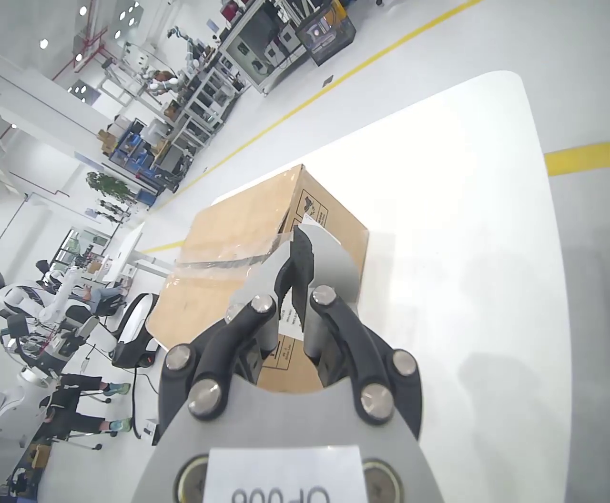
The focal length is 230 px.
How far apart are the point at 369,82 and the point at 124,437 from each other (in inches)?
141.25

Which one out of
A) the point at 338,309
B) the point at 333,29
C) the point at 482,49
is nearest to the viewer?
the point at 338,309

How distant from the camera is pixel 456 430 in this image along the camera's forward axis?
0.618ft

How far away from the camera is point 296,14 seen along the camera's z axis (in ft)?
8.425

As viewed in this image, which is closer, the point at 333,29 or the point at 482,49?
the point at 482,49

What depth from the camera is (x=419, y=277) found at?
0.277m

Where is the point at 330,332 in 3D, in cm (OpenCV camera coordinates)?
(1.1, 3.2, 8.1)

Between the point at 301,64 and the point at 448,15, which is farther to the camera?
the point at 301,64

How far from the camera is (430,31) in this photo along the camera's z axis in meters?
1.522

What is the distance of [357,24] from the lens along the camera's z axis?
2.485 meters

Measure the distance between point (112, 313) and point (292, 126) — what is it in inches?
158.13

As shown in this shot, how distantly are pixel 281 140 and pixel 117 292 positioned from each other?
3.584 metres

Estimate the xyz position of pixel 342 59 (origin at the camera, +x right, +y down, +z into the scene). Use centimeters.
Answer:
(46.7, -191.4, 229.9)

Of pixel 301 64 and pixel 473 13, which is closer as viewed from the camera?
pixel 473 13

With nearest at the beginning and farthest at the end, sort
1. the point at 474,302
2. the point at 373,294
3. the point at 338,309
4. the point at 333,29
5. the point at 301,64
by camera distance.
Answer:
the point at 338,309
the point at 474,302
the point at 373,294
the point at 333,29
the point at 301,64

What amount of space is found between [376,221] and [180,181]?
535.7cm

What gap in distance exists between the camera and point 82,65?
4603 mm

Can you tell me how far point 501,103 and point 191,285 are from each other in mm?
515

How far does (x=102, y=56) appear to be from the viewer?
4.629 m

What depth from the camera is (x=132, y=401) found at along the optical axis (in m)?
1.915

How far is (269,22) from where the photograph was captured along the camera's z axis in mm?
3033

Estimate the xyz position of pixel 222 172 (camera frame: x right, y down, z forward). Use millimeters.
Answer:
(-1074, -980, 3205)

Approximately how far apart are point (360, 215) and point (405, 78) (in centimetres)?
163.7
